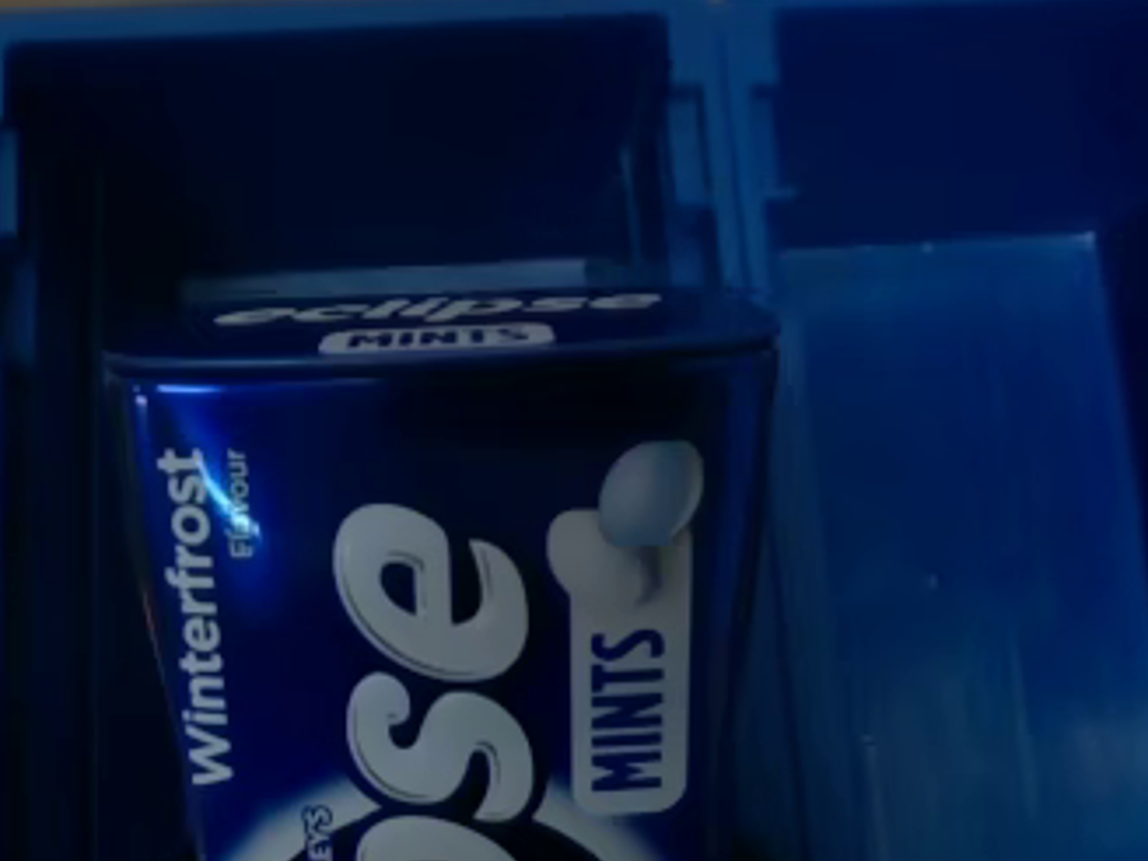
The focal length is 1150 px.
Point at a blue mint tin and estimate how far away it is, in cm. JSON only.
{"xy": [449, 761], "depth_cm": 6.8}
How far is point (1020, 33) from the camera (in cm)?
16.3
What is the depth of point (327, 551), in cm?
6.4
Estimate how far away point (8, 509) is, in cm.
14.2
